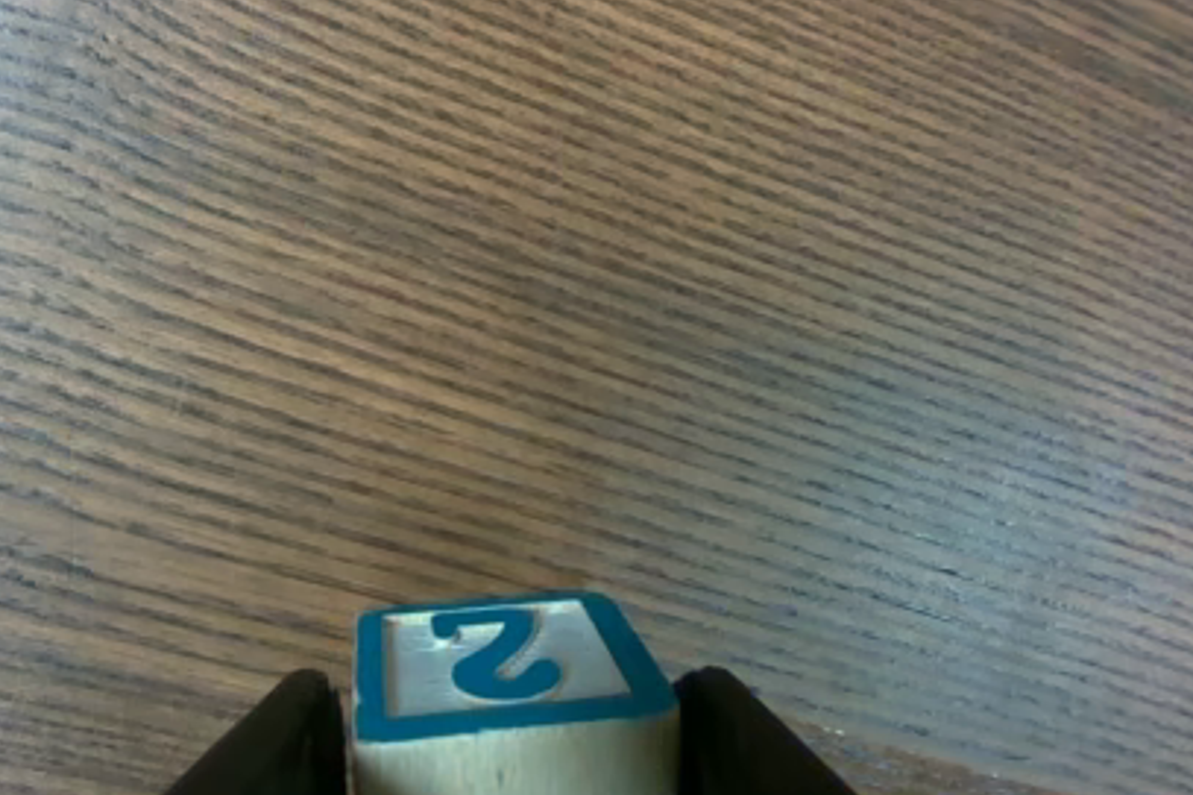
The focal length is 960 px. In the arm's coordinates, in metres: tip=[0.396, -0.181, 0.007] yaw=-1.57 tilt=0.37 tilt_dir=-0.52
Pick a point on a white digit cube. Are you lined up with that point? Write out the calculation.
White digit cube: pixel (511, 693)
Spot straight below the gripper: (510, 721)
Offset right in the picture ≈ -0.002 m
Offset up in the picture ≈ 0.008 m
Picture right, in the arm's axes = (cos(yaw), sin(yaw)) = (cos(-1.57), sin(-1.57)) = (0.001, -1.000)
Picture up, in the arm's axes = (-sin(yaw), cos(yaw)) = (1.000, 0.001)
Move = offset right * picture right + offset up * picture up = -0.002 * (0.001, -1.000) + 0.008 * (1.000, 0.001) = (0.008, 0.002) m
Goal = tip + move = (0.396, -0.181) + (0.008, 0.002) = (0.404, -0.179) m
Distance to move = sqrt(0.008^2 + 0.002^2) = 0.008 m
Lined up (within 0.02 m)? 0.008 < 0.02, so yes
